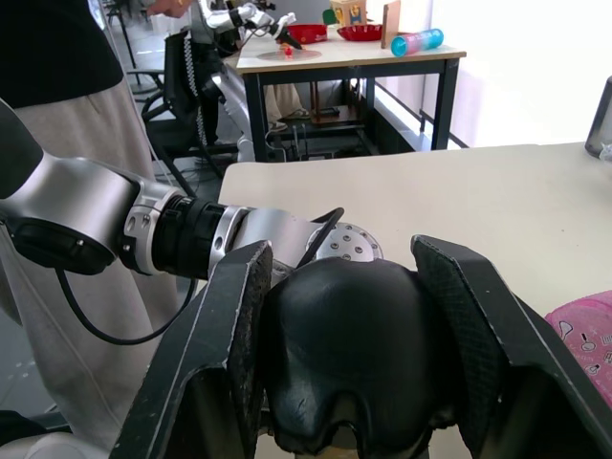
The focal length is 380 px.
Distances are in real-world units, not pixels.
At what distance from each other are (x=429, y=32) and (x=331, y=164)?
37.31 inches

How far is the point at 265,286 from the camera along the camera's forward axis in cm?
8.9

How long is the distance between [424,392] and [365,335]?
14 millimetres

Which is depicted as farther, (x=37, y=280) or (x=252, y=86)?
(x=252, y=86)

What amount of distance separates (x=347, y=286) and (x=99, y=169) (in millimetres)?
246

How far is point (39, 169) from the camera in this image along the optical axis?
0.812 feet

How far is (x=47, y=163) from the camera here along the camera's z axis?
0.251 m

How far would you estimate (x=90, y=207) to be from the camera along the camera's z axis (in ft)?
0.821

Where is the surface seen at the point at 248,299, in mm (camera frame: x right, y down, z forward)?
(-11, 14, 72)

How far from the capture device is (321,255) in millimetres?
246

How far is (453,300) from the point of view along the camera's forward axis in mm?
72

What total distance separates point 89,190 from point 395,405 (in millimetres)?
256

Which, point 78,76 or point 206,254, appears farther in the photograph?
point 78,76

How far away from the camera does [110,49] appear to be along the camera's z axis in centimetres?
63.3

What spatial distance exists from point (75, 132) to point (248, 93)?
0.813 m

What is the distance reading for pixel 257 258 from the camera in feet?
0.279

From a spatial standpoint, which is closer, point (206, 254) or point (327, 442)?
point (327, 442)

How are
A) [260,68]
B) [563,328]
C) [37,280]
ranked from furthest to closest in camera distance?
[260,68]
[37,280]
[563,328]

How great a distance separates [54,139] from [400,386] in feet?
2.022

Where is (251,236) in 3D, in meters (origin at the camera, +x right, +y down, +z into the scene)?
(-0.037, 0.006, 0.253)

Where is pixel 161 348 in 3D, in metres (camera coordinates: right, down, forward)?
(-0.023, 0.020, 0.061)

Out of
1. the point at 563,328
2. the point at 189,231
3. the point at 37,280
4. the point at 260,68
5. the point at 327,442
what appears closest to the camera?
the point at 327,442

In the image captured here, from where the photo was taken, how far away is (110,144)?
63.6 centimetres
